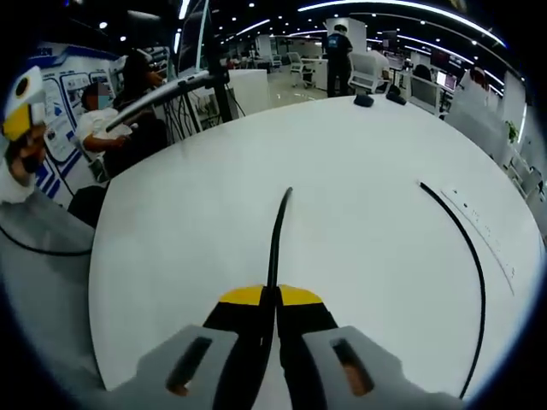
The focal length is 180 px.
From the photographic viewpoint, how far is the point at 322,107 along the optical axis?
1.484 feet

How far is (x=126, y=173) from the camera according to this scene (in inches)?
13.35

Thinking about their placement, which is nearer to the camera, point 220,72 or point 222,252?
point 222,252

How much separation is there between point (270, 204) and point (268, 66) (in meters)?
6.03

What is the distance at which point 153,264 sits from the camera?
175 mm

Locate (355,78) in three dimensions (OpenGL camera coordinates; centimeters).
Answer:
(117.6, 183.4, -189.6)

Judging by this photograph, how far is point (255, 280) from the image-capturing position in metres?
0.16

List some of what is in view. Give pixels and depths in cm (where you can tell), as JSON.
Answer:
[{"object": "white table", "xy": [360, 188], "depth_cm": 22.4}, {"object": "cable", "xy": [275, 239]}]

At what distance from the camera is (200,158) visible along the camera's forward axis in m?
0.32

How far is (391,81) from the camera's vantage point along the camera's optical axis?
1745 millimetres

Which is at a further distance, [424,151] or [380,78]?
[380,78]

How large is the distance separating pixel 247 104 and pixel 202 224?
5.963 ft

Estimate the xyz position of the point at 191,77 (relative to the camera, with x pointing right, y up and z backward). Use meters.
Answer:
(-0.176, 0.276, -0.282)

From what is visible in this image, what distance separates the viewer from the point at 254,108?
171.5 centimetres

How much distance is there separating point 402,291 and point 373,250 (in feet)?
0.18

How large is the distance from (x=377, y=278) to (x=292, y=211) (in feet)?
0.40

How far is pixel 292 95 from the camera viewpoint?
3164 millimetres

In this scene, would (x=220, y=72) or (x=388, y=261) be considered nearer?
(x=388, y=261)
